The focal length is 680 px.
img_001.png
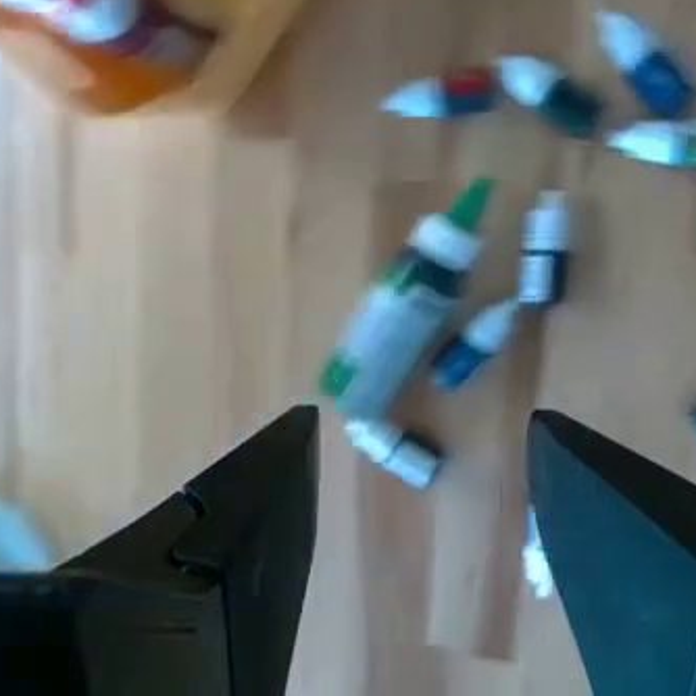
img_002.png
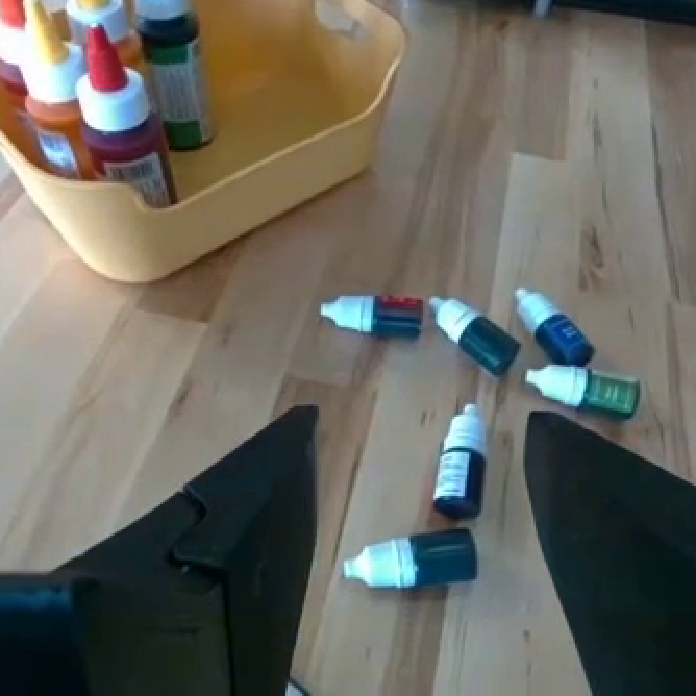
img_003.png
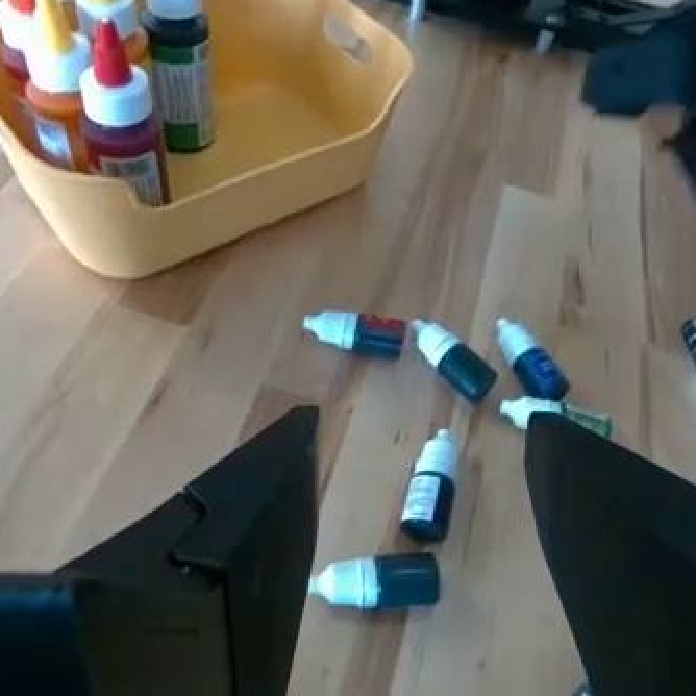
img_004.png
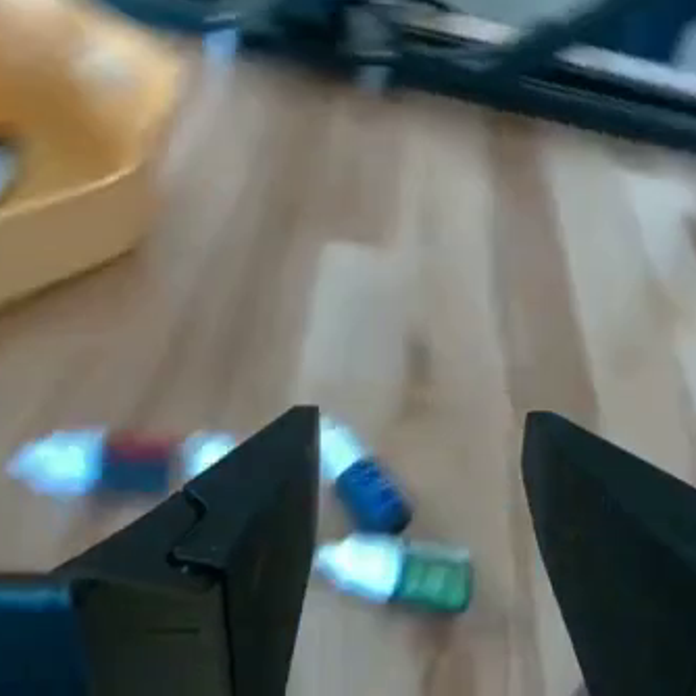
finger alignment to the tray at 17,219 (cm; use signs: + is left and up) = (+14, +1)
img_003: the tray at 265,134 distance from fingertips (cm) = 36
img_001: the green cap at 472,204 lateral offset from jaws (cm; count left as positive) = -3
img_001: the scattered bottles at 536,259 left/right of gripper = right
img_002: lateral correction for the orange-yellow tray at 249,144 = left
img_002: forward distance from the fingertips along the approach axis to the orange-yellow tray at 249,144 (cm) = 33
